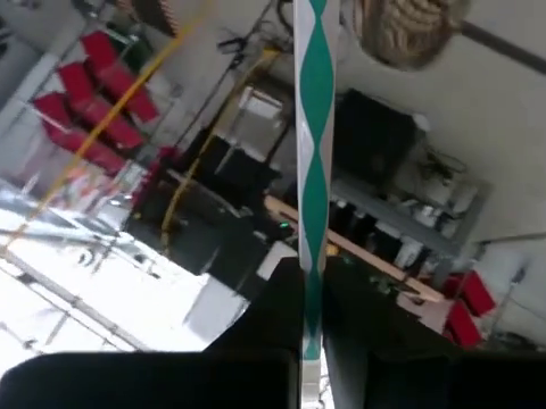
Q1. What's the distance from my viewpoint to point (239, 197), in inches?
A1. 103.9

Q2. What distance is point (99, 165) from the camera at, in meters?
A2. 3.569

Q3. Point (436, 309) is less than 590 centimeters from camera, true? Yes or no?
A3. yes

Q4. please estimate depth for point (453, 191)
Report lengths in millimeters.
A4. 2647

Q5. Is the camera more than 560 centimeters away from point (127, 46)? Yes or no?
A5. no

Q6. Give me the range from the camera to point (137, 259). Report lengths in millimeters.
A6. 4382

